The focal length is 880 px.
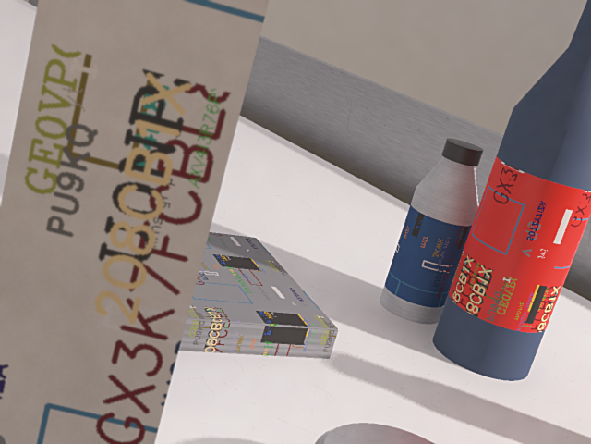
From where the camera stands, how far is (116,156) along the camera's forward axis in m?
0.225

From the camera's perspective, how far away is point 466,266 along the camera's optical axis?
64.2 centimetres

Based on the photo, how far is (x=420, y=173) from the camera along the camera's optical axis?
44.37 inches

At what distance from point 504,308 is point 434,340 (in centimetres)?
7.0

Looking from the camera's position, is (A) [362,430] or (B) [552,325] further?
(B) [552,325]

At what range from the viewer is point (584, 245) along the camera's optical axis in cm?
95.5

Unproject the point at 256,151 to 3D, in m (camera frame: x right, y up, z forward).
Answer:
(-0.050, 0.091, 1.128)

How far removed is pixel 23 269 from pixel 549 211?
1.457 ft

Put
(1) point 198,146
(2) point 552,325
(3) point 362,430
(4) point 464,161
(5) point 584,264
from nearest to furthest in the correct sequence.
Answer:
(1) point 198,146
(3) point 362,430
(4) point 464,161
(2) point 552,325
(5) point 584,264

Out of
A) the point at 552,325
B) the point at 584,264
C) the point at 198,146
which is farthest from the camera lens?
the point at 584,264

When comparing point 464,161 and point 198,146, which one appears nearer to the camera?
point 198,146

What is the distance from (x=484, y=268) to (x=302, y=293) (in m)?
0.131

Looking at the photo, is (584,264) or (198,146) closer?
(198,146)

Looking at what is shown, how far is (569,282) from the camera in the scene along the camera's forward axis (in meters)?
0.968

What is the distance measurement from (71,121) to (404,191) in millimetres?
946

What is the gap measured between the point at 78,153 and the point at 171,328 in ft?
0.175

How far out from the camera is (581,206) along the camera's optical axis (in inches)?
23.90

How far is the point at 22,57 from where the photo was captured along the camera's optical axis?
1.290 meters

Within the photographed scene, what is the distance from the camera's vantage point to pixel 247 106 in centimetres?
139.3

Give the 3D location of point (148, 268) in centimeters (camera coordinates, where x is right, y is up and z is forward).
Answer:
(-3.9, -1.2, 23.4)

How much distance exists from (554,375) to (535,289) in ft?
0.316

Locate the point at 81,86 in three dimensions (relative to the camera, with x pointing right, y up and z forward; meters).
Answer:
(-0.053, 0.034, 0.219)

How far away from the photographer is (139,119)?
22.2 cm
